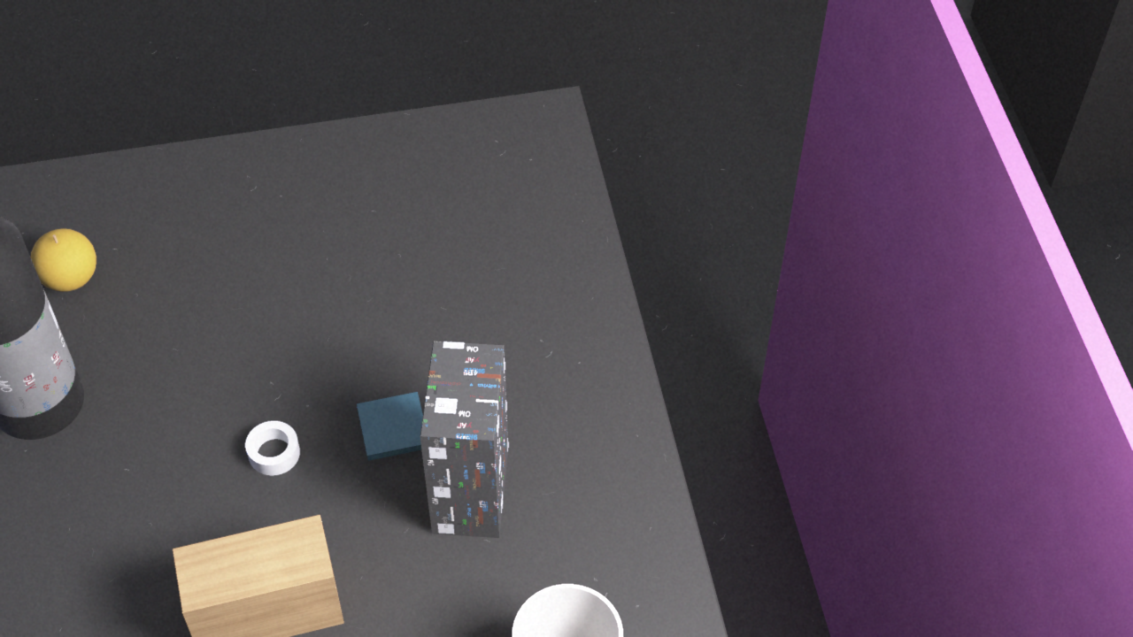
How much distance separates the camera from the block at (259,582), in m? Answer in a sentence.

The block at (259,582) has a depth from the camera of 1.44 metres.

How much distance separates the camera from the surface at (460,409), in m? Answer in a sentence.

The surface at (460,409) has a depth from the camera of 1.45 metres.

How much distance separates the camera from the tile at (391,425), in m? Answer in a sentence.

The tile at (391,425) has a depth from the camera of 1.63 metres.

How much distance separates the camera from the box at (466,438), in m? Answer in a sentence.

The box at (466,438) has a depth from the camera of 1.43 metres.

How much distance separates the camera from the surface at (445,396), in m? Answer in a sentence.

The surface at (445,396) has a depth from the camera of 1.45 metres.

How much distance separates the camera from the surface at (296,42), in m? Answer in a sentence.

The surface at (296,42) has a depth from the camera of 2.96 metres.

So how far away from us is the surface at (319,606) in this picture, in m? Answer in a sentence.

The estimated depth of the surface at (319,606) from the camera is 1.48 metres.

